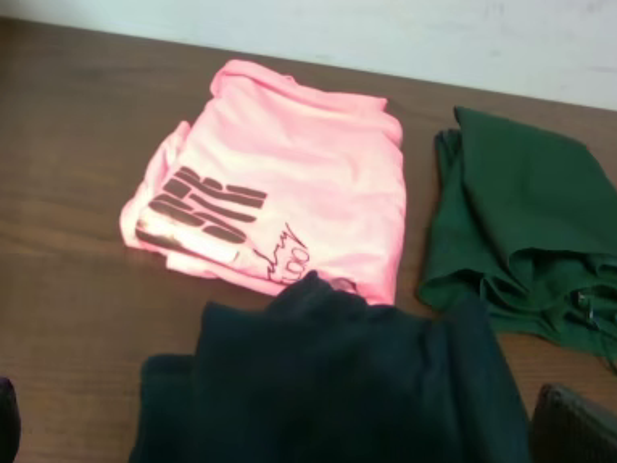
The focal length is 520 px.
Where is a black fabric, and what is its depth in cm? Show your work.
Position in the image: (335, 417)
Endpoints: (142, 399), (519, 399)
Size in the image = 519 - 142 = 377 px
Real size ≈ 17.6 cm
Distance = focal length · real size / size in the image = 520 · 17.6 / 377 = 24.3 cm
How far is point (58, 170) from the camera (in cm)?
37.9
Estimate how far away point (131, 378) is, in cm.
26.3
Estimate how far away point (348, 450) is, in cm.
23.2
